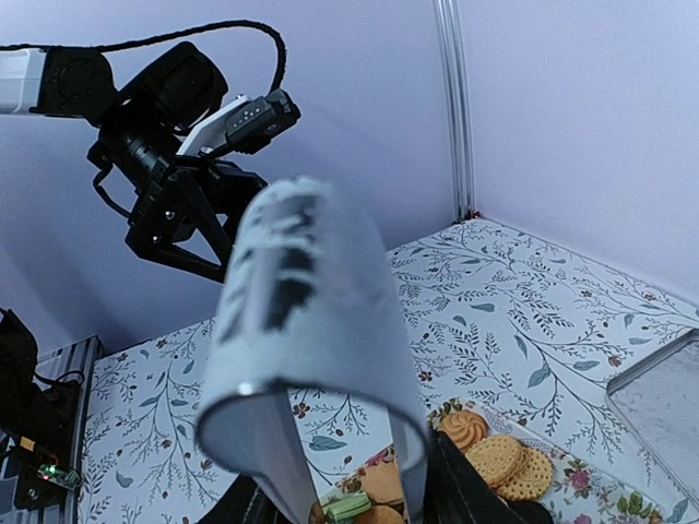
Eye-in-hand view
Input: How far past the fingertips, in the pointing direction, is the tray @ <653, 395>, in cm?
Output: ~11.0 cm
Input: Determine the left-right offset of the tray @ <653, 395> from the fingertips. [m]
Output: right: 0.282 m
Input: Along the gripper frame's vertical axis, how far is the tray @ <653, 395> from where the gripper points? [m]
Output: down: 0.135 m
